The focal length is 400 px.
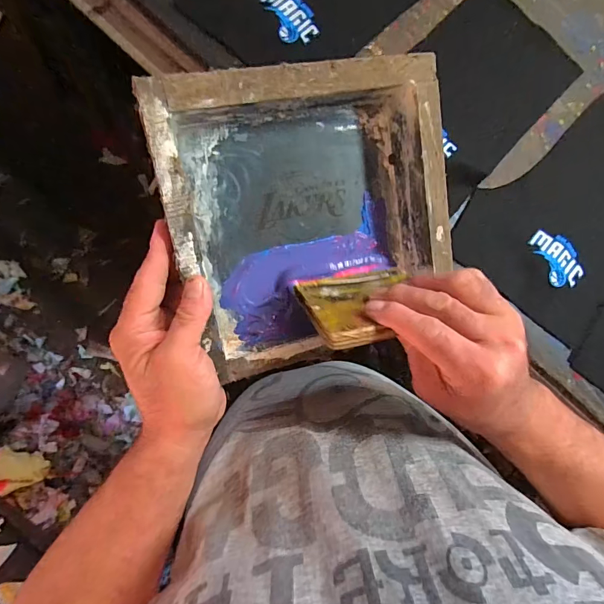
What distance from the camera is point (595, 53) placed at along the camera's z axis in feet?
1.974

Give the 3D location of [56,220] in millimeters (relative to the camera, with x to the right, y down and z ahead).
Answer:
(-810, -268, 1332)

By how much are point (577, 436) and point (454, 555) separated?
0.512ft

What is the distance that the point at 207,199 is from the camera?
1.117ft

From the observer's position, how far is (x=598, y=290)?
1.827 ft

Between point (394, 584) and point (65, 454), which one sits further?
point (65, 454)

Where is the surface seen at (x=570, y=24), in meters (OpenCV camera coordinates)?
(0.407, -0.420, 0.601)

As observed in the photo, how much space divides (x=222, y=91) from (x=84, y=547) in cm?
35.1

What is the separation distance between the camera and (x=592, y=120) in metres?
0.583

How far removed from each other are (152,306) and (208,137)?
0.148m

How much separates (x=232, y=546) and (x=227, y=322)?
177 millimetres

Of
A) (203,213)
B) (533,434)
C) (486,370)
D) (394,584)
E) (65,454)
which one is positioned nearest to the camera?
(394,584)

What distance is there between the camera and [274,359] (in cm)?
34.5

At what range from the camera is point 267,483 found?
31.2 centimetres

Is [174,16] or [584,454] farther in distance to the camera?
[174,16]

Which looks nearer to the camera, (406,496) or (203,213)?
(406,496)

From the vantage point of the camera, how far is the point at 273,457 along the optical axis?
1.085 ft

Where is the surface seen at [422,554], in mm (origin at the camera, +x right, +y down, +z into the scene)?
(71, 149, 230)

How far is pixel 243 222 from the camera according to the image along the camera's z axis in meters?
0.353

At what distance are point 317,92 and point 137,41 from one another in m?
0.385

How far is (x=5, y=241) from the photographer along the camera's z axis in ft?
4.292

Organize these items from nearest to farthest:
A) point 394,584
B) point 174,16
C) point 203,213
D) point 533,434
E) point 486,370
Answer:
point 394,584 → point 486,370 → point 533,434 → point 203,213 → point 174,16

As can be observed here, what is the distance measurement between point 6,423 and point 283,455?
1176mm
